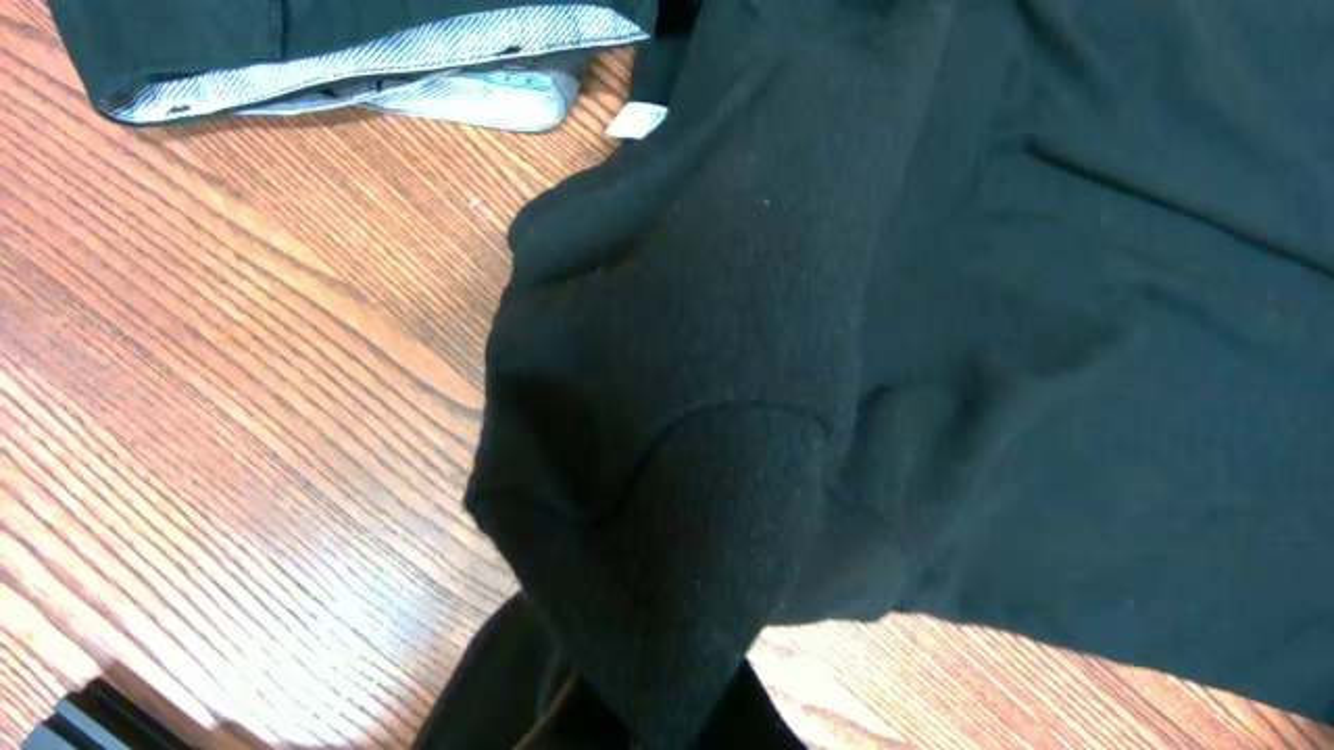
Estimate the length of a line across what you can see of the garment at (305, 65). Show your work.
Real size ≈ 19.7 cm
Edge pixels: (76, 65), (582, 65)
Apparent size = 582 − 76 = 506 px
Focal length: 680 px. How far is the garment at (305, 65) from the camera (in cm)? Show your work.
Distance from the camera = focal length × real size / apparent size = 680 × 19.7 / 506 = 26.5 cm
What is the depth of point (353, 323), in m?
0.312
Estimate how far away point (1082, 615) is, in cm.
31.4
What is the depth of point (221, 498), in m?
0.306
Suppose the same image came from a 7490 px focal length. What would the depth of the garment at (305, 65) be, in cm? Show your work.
Distance from the camera = focal length × real size / apparent size = 7490 × 19.7 / 506 = 291.6 cm
